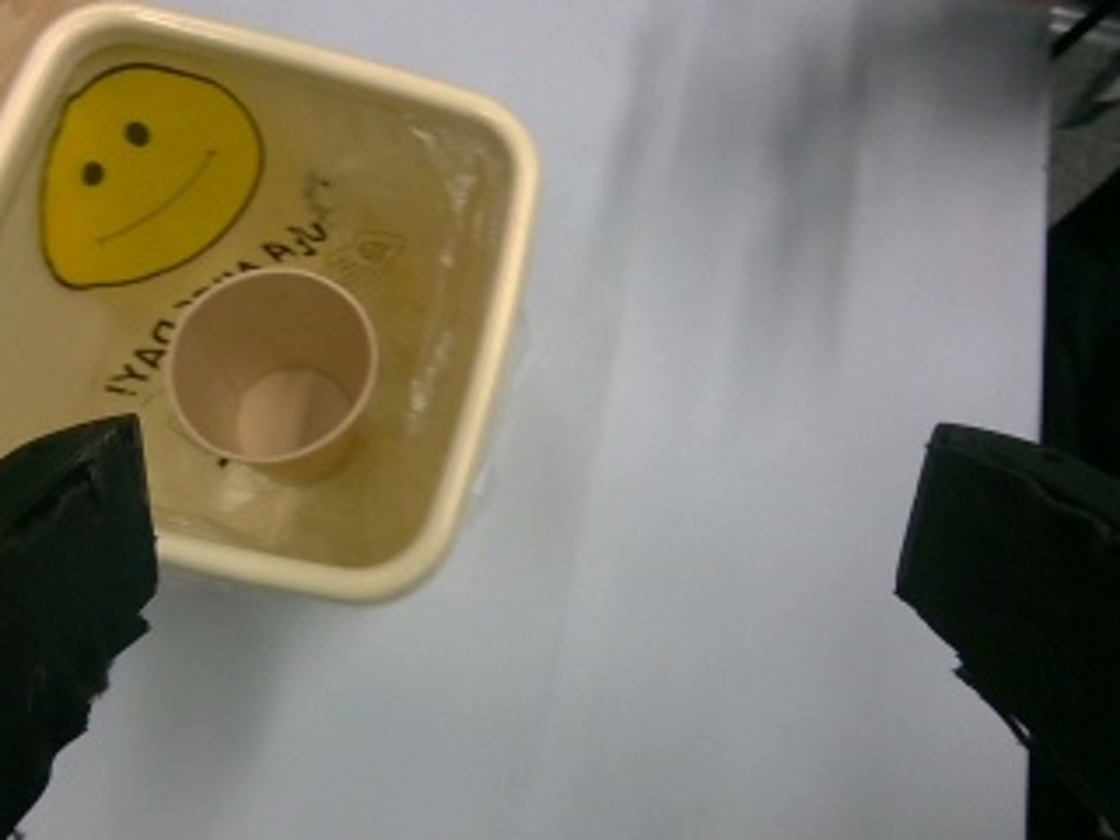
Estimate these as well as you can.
> If the hand sits mid-frame, which side of it, left or right, has less room to spare because of the yellow smiley?
[A] left
[B] right
A
> Using clock directions with 12 straight ahead, is the cup nearer 3 o'clock or 9 o'clock for someone in front of the camera facing it?
[A] 9 o'clock
[B] 3 o'clock
B
> Would the cup have to move rightward in the picture to reach its centre?
[A] no
[B] yes
B
